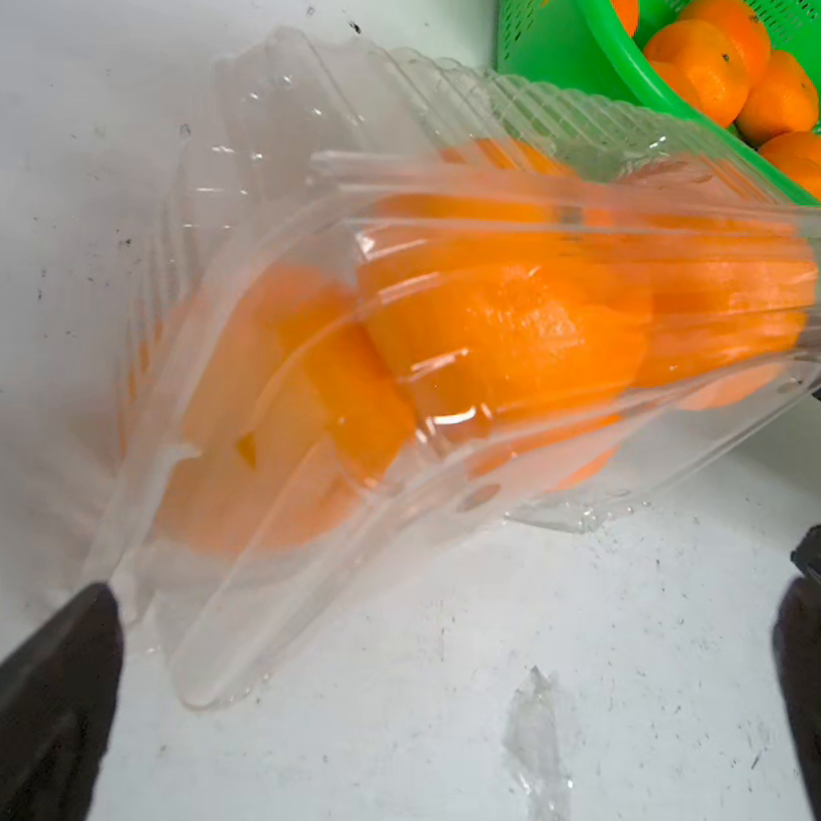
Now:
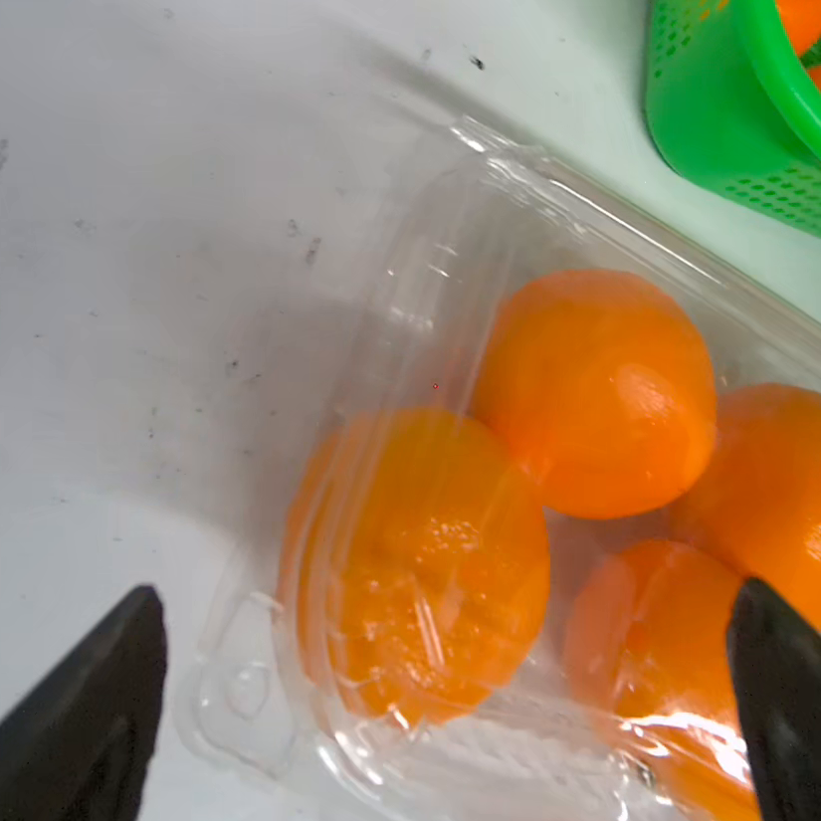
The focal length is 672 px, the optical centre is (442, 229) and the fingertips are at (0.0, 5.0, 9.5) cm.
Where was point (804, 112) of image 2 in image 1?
[628, 58]
